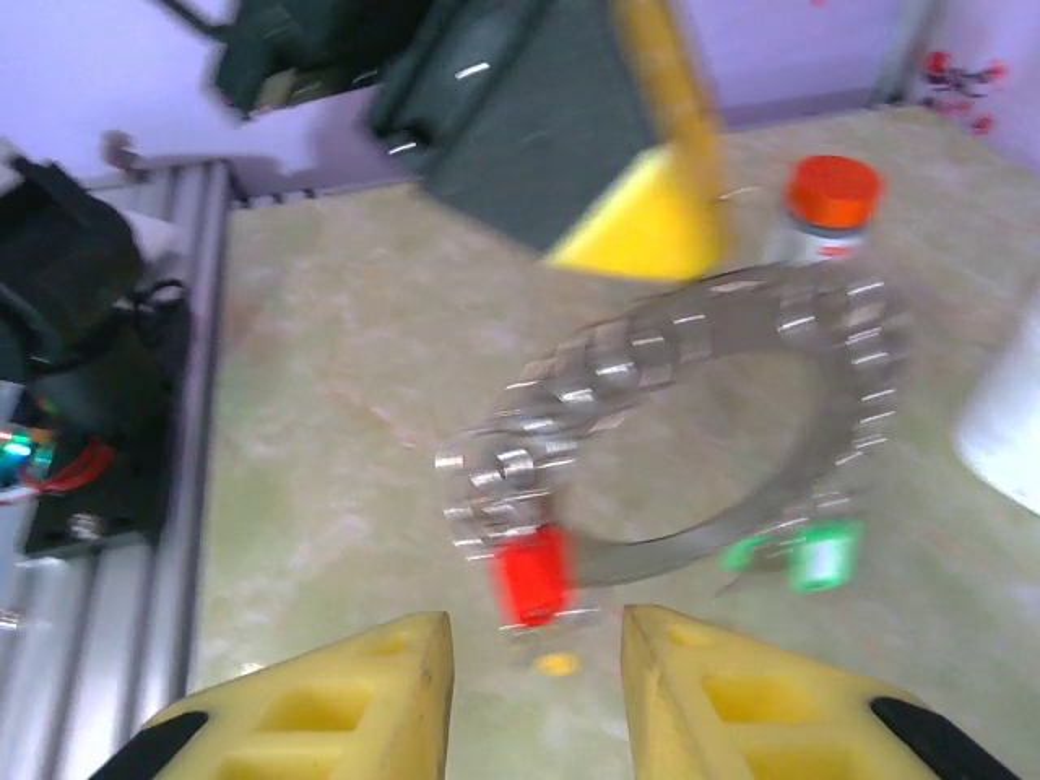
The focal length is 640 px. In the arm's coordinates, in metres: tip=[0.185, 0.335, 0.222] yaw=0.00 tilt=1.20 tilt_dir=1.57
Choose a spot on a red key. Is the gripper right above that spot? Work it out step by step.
Red key: at (535, 576)
Where the gripper would land: below the image
Gap right in the image ≈ 0.001 m
Gap up in the image ≈ 0.050 m
Image right, in the arm's axes = (cos(yaw), sin(yaw)) = (cos(0.00), sin(0.00)) = (1.000, 0.000)
Image up, in the arm's axes = (-sin(yaw), cos(yaw)) = (0.000, 1.000)
Move = gap right · image right + gap up · image up = 0.001 · (1.000, 0.000) + 0.050 · (0.000, 1.000) = (0.001, 0.050) m
New position = tip + move = (0.185, 0.335) + (0.001, 0.050) = (0.186, 0.385) m
Length of the move = √(0.001² + 0.050²) = 0.050 m
Lined up (within 0.02 m)? 0.050 ≥ 0.02, so no
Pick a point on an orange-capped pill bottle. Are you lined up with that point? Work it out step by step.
Orange-capped pill bottle: at (829, 213)
Where the gripper would land: below the image
Gap right in the image ≈ 0.173 m
Gap up in the image ≈ 0.280 m
Image right, in the arm's axes = (cos(yaw), sin(yaw)) = (cos(0.00), sin(0.00)) = (1.000, 0.000)
Image up, in the arm's axes = (-sin(yaw), cos(yaw)) = (0.000, 1.000)
Move = gap right · image right + gap up · image up = 0.173 · (1.000, 0.000) + 0.280 · (0.000, 1.000) = (0.173, 0.280) m
New position = tip + move = (0.185, 0.335) + (0.173, 0.280) = (0.358, 0.615) m
Length of the move = √(0.173² + 0.280²) = 0.329 m
Lined up (within 0.02 m)? 0.329 ≥ 0.02, so no
